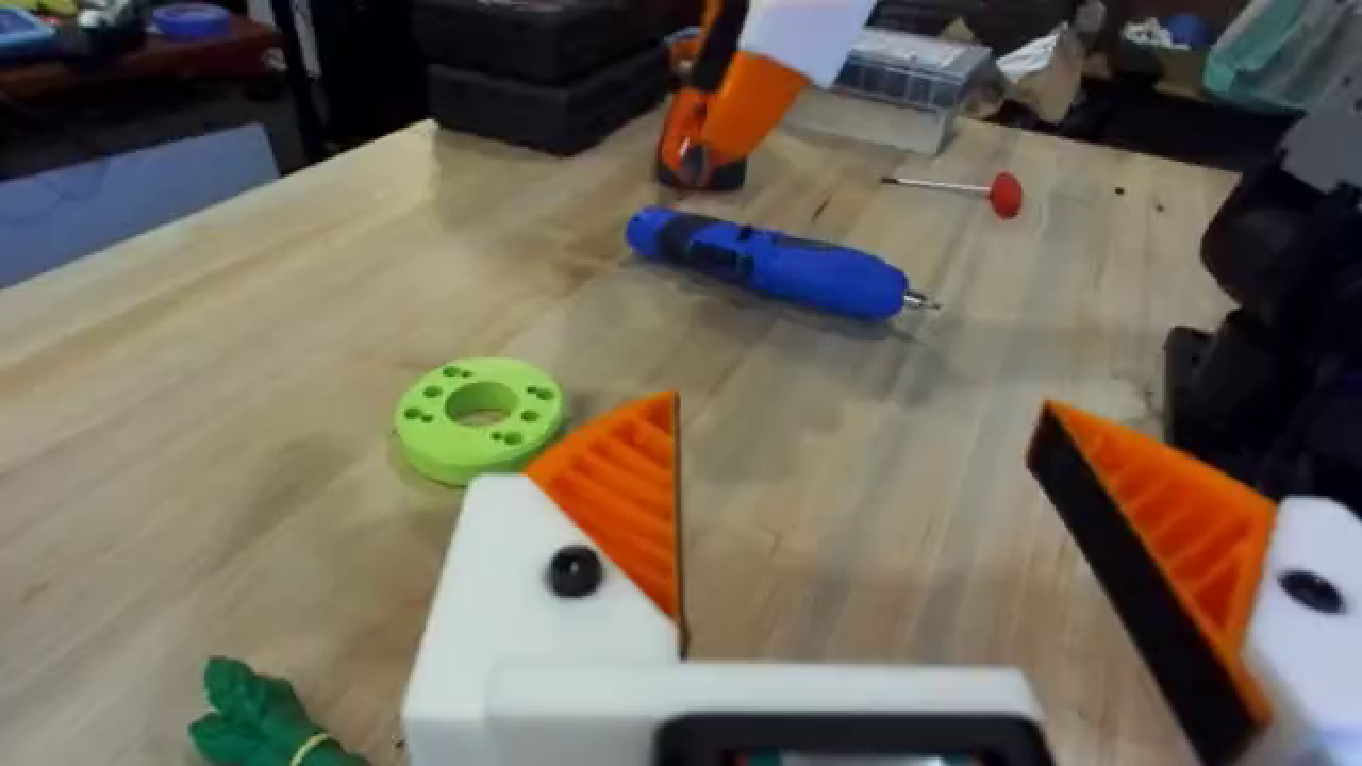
[request] Sanity check: how long is the blue screwdriver really?
[reply] about 23.4 cm
[request] I need the width of the blue screwdriver.
[reply] about 4.2 cm
[request] Who's farther from the camera here, the lime-green round disc or the blue screwdriver?
[reply] the blue screwdriver
